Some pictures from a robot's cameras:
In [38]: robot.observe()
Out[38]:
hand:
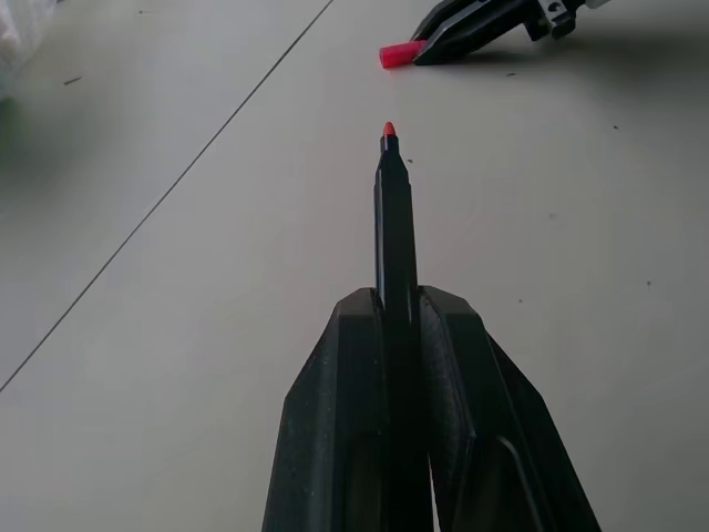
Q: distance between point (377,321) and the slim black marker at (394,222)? 3.3 cm.
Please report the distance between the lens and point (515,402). 6.3 cm.
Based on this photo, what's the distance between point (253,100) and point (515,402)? 26.4 cm.
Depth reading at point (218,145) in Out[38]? 26.0 cm.
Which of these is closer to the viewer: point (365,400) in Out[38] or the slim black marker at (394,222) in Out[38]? Point (365,400) in Out[38].
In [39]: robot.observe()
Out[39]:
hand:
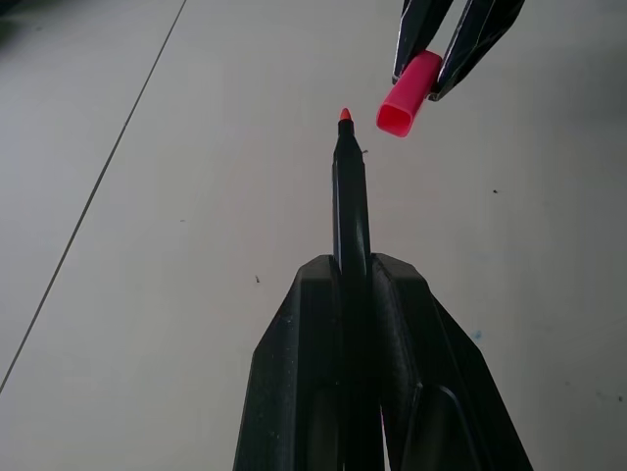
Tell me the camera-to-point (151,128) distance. 23.2 cm.
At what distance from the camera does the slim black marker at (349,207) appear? 9.7 cm.
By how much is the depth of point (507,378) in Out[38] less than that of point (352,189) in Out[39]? 3.3 cm.
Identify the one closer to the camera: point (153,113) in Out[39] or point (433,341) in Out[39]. Point (433,341) in Out[39].
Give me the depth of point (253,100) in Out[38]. 27.7 cm.
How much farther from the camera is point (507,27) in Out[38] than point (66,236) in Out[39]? 5.6 cm.
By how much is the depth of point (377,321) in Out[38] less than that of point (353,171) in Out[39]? 2.9 cm.
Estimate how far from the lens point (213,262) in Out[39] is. 18.0 cm.
